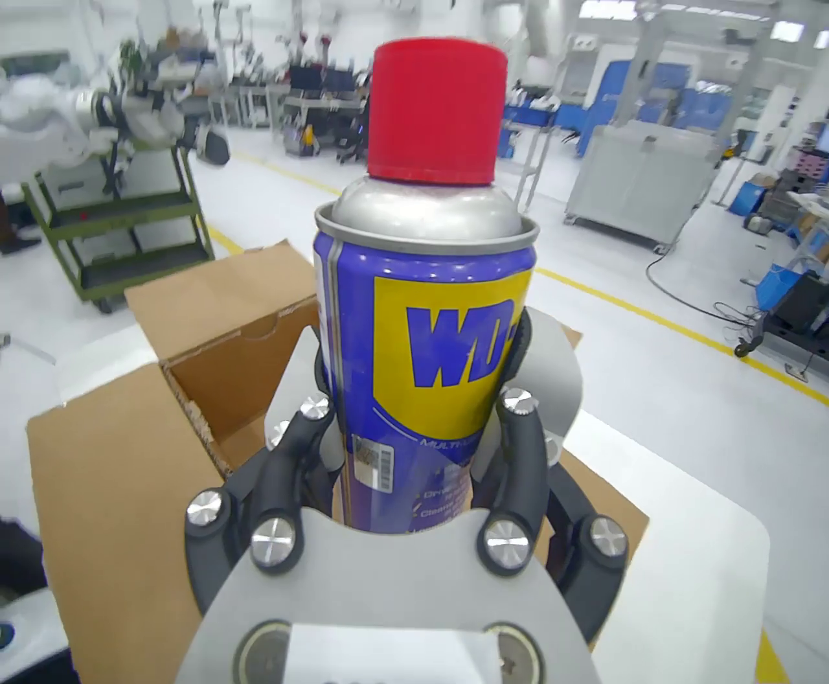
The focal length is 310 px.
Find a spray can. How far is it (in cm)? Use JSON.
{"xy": [424, 257], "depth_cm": 6.8}
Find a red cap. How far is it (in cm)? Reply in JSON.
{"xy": [436, 113], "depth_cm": 6.6}
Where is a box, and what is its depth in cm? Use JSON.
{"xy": [122, 456], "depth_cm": 24.0}
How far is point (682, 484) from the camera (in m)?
0.406
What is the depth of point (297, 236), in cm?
230.7
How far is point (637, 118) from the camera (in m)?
2.584
